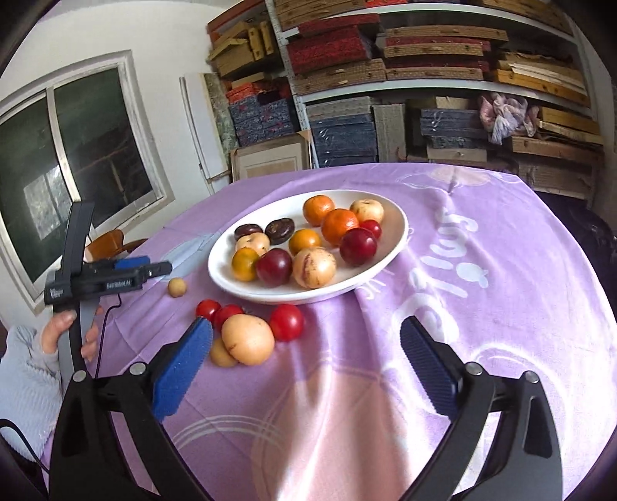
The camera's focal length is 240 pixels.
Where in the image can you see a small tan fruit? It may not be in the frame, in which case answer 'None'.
(177, 287)
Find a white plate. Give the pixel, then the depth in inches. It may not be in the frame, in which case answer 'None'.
(391, 226), 11.0 in
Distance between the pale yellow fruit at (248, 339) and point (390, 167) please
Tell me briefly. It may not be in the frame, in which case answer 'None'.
Approximately 22.5 in.
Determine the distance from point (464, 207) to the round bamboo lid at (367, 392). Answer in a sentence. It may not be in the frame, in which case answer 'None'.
None
